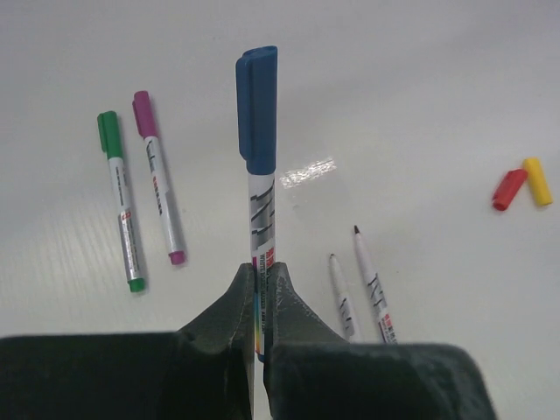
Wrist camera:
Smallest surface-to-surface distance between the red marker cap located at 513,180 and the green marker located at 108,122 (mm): 278
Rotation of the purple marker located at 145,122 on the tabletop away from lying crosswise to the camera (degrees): 72
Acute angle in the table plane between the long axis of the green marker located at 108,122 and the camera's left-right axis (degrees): 74
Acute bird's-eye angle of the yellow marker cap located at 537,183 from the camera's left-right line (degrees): 83
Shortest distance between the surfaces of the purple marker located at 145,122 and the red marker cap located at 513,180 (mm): 250
